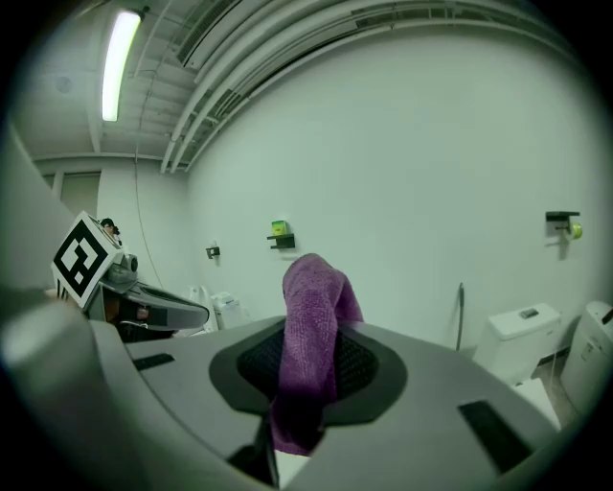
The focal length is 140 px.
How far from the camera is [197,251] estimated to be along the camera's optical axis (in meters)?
2.03

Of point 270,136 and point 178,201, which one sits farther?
point 178,201

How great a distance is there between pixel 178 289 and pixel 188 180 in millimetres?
1950

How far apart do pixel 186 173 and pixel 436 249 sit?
3.59 metres

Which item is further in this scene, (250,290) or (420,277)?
(250,290)

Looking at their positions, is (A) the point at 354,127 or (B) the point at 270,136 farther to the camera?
(B) the point at 270,136

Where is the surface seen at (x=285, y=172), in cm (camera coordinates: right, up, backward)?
(-16.9, 52.2, -97.8)

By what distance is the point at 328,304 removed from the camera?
0.08 metres

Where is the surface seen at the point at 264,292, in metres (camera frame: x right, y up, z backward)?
(-0.403, -0.434, -1.246)

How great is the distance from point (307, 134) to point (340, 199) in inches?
20.91

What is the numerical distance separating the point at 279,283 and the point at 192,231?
2.11 meters

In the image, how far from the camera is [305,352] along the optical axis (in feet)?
0.23

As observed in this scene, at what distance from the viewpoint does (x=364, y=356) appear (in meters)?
0.06

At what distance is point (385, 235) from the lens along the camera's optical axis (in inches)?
27.99

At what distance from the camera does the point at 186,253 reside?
206.3 cm

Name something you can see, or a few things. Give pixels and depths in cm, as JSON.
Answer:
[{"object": "cloth", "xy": [311, 327], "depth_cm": 7.5}]

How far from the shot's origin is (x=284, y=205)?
101.4 cm

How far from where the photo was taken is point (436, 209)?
0.57 metres
